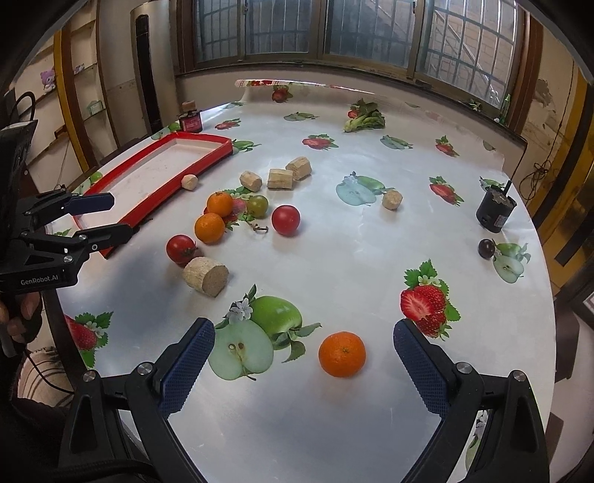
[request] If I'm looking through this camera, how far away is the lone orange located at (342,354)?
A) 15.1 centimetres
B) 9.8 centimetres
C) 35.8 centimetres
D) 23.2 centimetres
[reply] A
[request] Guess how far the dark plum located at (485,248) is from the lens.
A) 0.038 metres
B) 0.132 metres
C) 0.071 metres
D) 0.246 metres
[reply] D
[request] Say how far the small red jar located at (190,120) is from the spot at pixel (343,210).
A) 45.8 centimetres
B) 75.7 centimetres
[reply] A
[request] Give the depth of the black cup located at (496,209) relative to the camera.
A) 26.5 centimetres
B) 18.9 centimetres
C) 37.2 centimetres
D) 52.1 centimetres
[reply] A
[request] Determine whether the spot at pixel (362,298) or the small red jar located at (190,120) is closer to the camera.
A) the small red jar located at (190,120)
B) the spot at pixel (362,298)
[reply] B
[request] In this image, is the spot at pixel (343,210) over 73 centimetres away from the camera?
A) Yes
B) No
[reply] B
